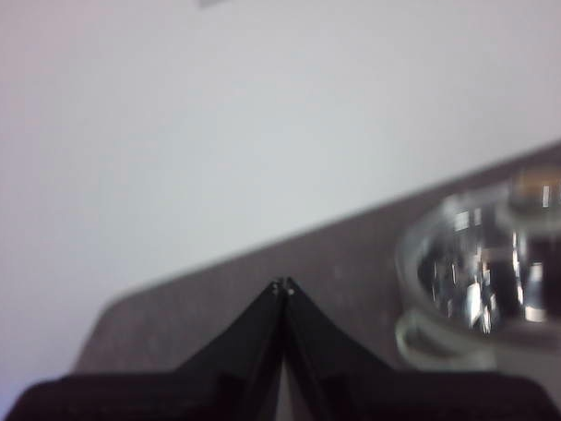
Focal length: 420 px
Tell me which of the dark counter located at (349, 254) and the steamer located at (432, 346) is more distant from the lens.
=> The dark counter.
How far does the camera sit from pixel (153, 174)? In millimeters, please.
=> Roughly 760 mm.
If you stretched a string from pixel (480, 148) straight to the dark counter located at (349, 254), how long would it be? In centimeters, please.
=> Roughly 38.1 cm.
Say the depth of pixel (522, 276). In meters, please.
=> Roughly 0.414 m.
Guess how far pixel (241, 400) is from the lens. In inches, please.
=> Roughly 2.8 in.
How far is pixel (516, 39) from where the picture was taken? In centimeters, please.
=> Roughly 76.9 cm.
